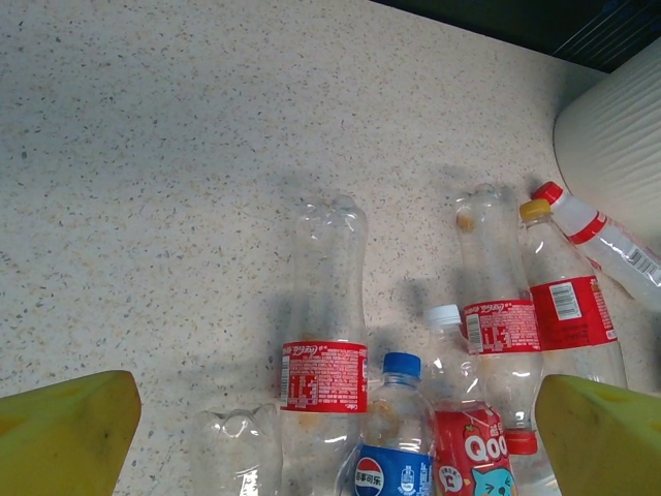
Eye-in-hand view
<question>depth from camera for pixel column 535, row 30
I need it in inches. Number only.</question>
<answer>22.3</answer>
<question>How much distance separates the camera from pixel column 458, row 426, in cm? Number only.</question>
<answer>30.5</answer>
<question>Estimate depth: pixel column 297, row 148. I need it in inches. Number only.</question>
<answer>14.9</answer>
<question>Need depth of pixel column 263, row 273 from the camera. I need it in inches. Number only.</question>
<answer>13.0</answer>
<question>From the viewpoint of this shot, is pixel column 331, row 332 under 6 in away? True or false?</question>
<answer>false</answer>
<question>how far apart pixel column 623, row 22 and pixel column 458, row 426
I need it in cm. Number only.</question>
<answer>61.7</answer>
